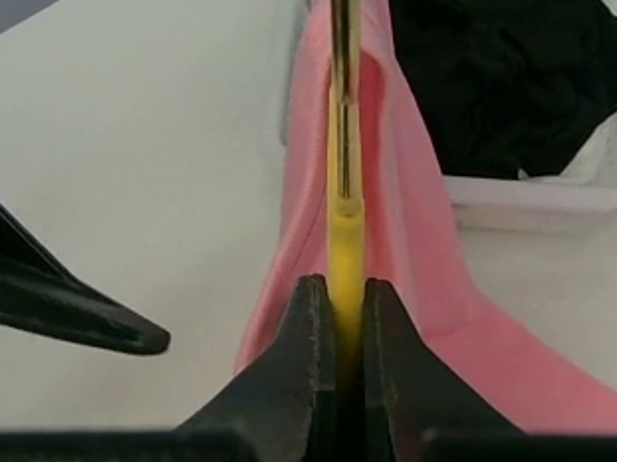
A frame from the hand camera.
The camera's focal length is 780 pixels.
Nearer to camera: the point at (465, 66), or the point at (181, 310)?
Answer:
The point at (465, 66)
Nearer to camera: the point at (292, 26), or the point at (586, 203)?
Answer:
The point at (586, 203)
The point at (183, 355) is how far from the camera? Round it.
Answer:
Around 0.50 m
